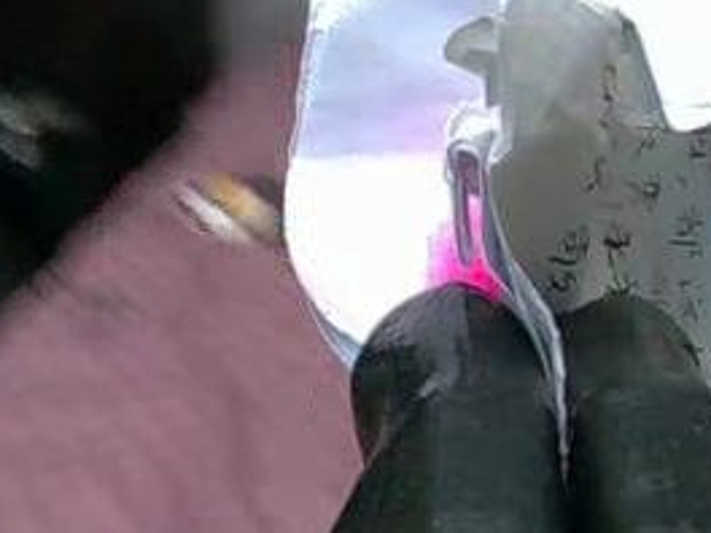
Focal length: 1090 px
Operator: I want to know how far the spot at x=650, y=281 is from the camera. In cm, please.
Robot: 11.9 centimetres
Operator: I want to know how far the wrapper at x=596, y=168 is from the camera. In cm, please.
Robot: 10.7 centimetres
Operator: I want to know how far the spot at x=709, y=413 is from the camera. In cm, please.
Robot: 7.3 centimetres
